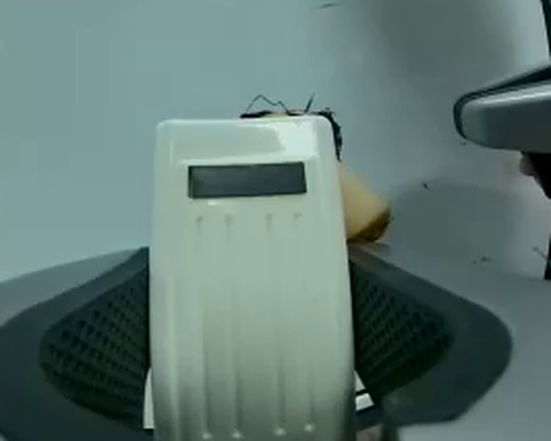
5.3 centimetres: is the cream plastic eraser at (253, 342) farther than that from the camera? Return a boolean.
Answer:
True
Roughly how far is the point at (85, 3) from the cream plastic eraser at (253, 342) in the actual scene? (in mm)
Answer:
278
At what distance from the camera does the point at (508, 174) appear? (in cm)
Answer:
34.7
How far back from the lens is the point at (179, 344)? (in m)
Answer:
0.076
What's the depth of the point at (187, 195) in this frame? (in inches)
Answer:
3.1
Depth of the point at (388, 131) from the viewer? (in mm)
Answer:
289
